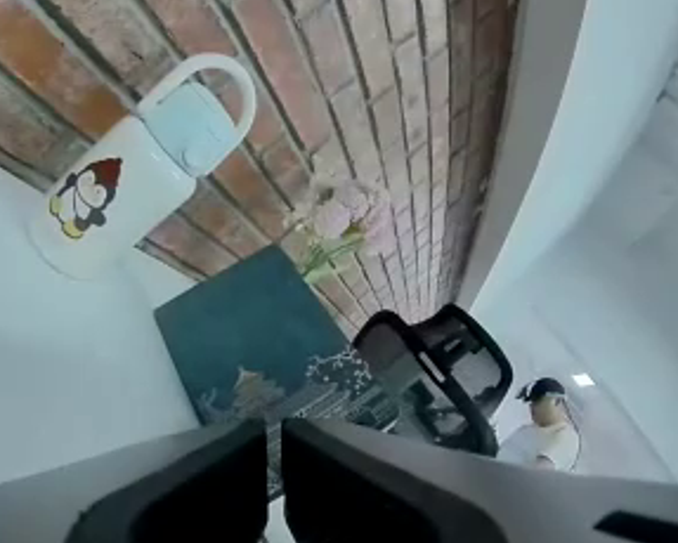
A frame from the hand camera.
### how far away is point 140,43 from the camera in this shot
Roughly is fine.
9 inches

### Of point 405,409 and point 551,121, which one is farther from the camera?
Point 405,409

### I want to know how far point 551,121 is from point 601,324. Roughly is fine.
108 inches

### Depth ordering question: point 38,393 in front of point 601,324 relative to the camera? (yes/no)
Yes

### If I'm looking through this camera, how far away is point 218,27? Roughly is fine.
11 inches

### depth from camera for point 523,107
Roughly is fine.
26 inches

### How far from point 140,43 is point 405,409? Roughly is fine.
38 inches

